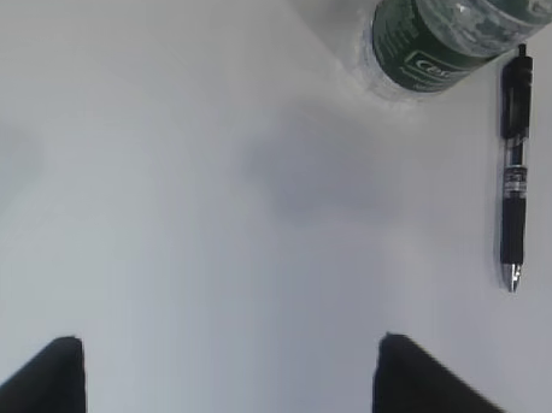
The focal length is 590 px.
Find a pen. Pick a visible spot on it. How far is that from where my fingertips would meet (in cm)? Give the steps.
Where the fingertips would meet: pixel (230, 378), depth: about 12.0 cm
Pen: pixel (517, 72), depth: about 35.2 cm
Ahead = object depth - fingertip depth = 35.2 - 12.0 = 23.2 cm
Right of the fingertips: about 17.3 cm
Down from the fingertips: about -12.0 cm
Distance = sqrt(ahead^2 + right^2 + down^2) = sqrt(23.2^2 + 17.3^2 + (-12.0)^2) = 31.3 cm
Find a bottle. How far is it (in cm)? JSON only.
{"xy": [464, 7], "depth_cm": 24.8}
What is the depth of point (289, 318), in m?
0.332
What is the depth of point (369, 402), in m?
0.333
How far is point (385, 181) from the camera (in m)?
0.345
